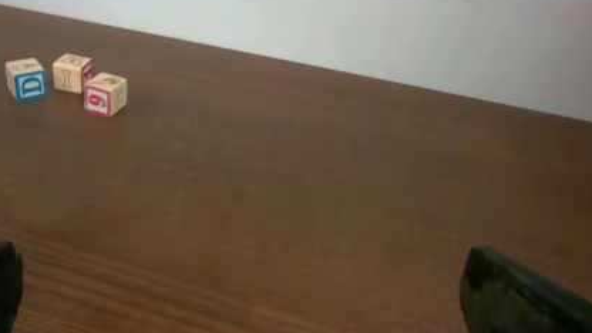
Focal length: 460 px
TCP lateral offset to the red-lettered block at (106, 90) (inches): 5.2 to the left
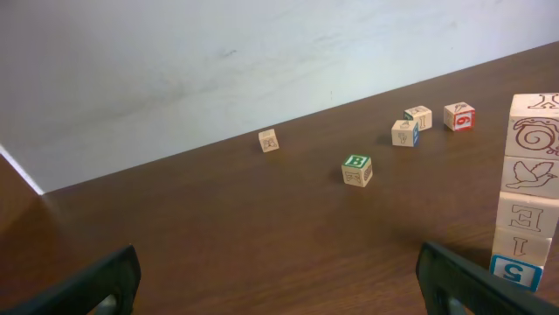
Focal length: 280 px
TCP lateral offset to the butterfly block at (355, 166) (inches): 3.9 to the right
